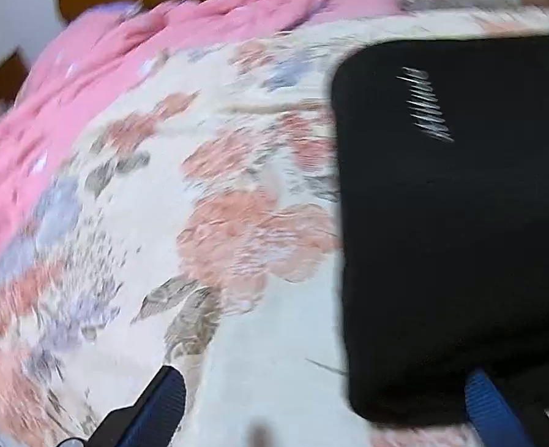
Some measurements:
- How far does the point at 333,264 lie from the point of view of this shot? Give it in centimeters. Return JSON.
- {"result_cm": 19.1}
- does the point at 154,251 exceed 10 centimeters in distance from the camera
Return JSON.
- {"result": true}
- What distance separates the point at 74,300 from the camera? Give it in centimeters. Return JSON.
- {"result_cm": 23.3}
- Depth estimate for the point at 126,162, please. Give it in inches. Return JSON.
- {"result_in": 14.1}
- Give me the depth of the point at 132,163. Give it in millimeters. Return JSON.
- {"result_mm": 351}
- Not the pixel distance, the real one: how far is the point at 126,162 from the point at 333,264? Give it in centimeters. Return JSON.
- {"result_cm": 26.0}
